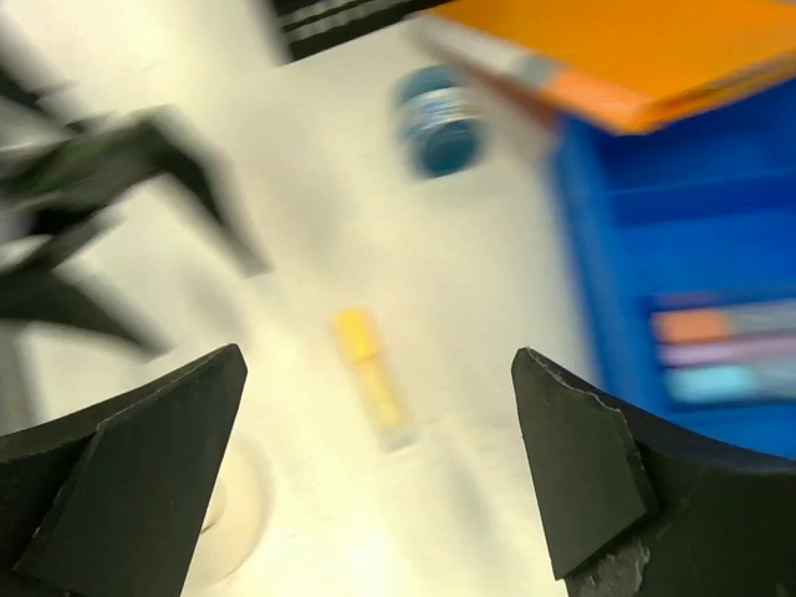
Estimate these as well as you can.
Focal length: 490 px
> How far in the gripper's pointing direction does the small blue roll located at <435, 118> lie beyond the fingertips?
Around 293 mm.
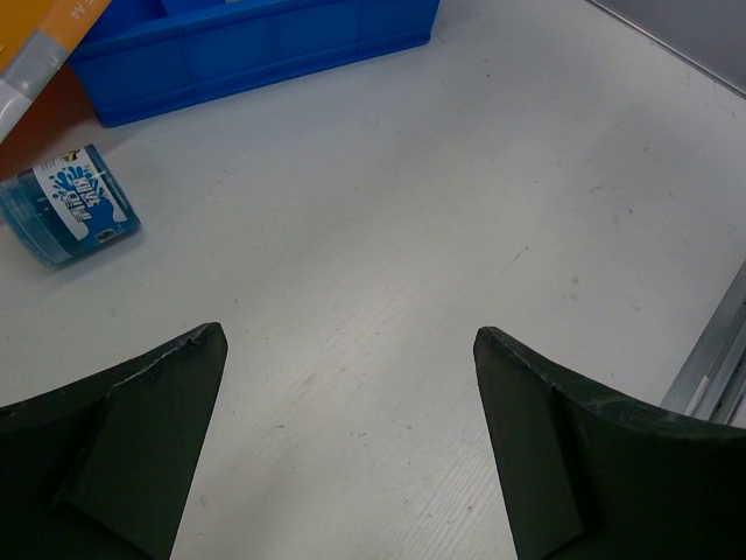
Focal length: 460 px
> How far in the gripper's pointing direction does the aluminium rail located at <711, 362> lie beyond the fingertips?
Around 105 mm.
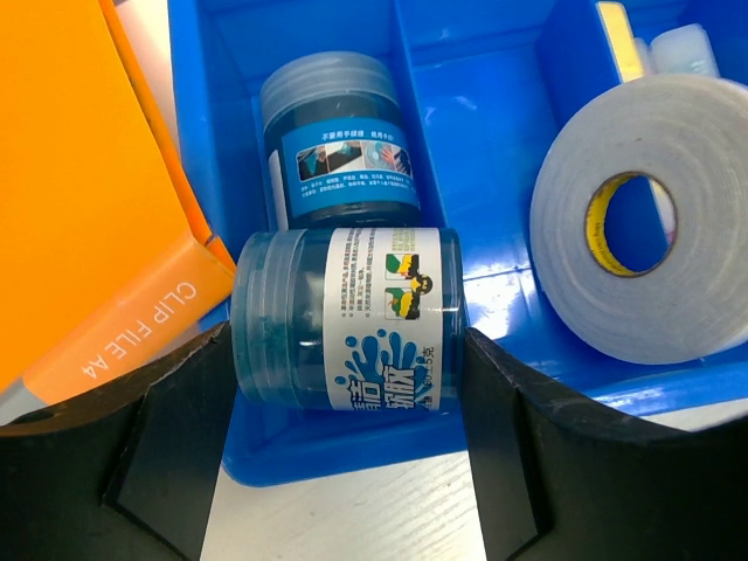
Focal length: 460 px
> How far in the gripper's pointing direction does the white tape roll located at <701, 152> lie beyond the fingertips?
Around 50 mm.
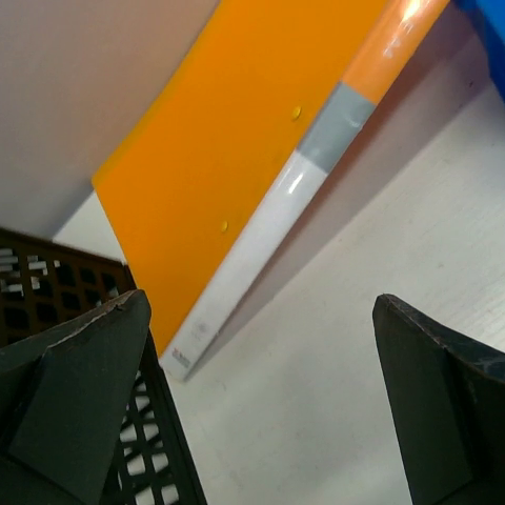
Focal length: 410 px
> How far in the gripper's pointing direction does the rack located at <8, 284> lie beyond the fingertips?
Around 71 mm.
